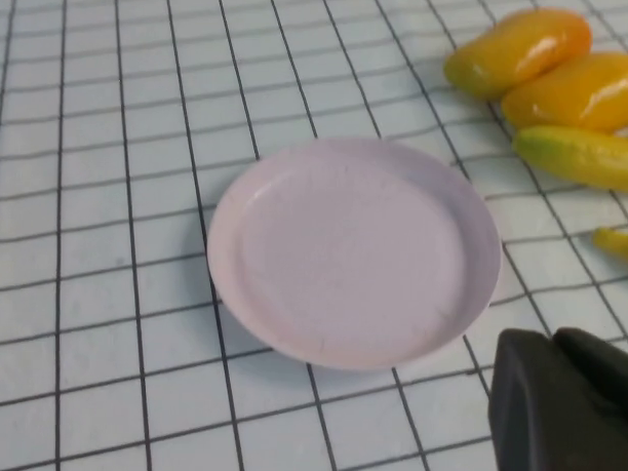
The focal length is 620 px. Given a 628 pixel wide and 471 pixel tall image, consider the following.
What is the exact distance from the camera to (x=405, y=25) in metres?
0.548

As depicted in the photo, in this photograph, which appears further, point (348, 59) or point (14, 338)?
point (348, 59)

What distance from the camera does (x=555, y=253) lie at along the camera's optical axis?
402 millimetres

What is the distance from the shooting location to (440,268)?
15.56 inches

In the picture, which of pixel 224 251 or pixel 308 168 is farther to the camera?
pixel 308 168

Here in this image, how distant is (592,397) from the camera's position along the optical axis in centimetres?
8.5

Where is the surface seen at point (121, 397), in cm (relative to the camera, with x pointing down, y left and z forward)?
(9.2, 10.9, 35.1)

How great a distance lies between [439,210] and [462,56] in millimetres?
135

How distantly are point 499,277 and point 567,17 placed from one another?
23.0cm

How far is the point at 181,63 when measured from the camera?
0.522m

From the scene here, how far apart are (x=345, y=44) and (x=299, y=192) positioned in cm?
17.2

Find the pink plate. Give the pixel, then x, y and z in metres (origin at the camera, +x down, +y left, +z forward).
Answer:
(350, 252), at (0.011, -0.024, 0.403)

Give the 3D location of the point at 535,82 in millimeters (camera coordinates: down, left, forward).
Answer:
(-110, -159, 454)

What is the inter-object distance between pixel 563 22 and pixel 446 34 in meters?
0.100

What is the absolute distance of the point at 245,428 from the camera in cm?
34.0

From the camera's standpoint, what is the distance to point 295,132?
47.3 cm

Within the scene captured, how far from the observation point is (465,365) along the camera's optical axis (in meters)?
0.360

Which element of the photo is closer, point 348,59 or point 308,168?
point 308,168
